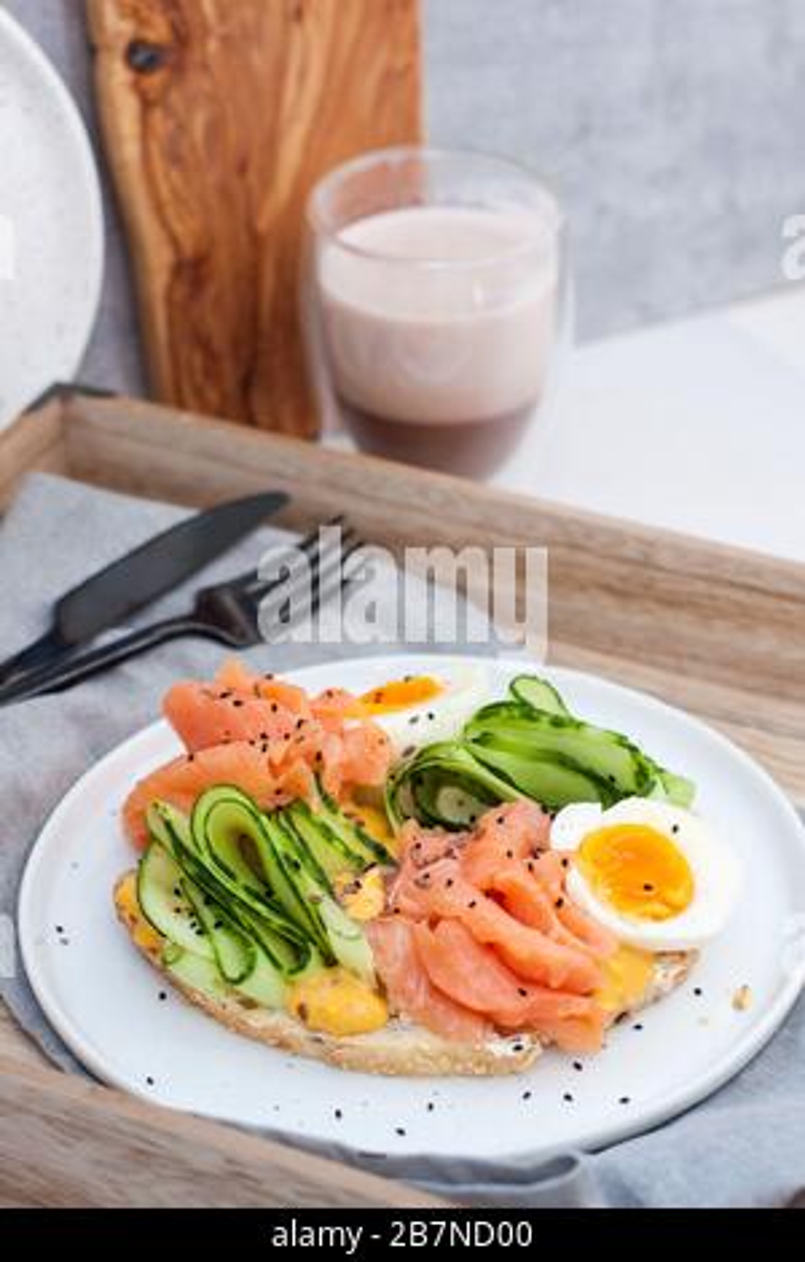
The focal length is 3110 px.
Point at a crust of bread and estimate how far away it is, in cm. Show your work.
Location: (395, 1035)
Endpoints: (132, 943), (669, 992)
Size in the image = sqrt((669 - 132)^2 + (992 - 943)^2) = 539 px
Physical size ≈ 13.7 cm
Depth = focal length * physical size / size in the image = 3110 * 13.7 / 539 = 79.0 cm
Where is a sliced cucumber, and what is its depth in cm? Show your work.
Location: (562, 745)
Endpoints: (470, 720), (653, 774)
Size in the image = sqrt((653 - 470)^2 + (774 - 720)^2) = 191 px
Physical size ≈ 5.3 cm
Depth = focal length * physical size / size in the image = 3110 * 5.3 / 191 = 86.3 cm
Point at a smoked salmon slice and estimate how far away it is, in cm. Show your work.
Location: (261, 745)
Endpoints: (135, 788), (385, 734)
Size in the image = sqrt((385 - 135)^2 + (788 - 734)^2) = 256 px
Physical size ≈ 7.1 cm
Depth = focal length * physical size / size in the image = 3110 * 7.1 / 256 = 86.3 cm
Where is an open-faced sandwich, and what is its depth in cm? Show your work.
Location: (417, 874)
Endpoints: (132, 841), (733, 900)
Size in the image = sqrt((733 - 132)^2 + (900 - 841)^2) = 604 px
Physical size ≈ 16.0 cm
Depth = focal length * physical size / size in the image = 3110 * 16.0 / 604 = 82.4 cm
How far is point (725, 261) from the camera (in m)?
1.31
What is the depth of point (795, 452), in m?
1.18
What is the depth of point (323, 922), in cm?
80.1
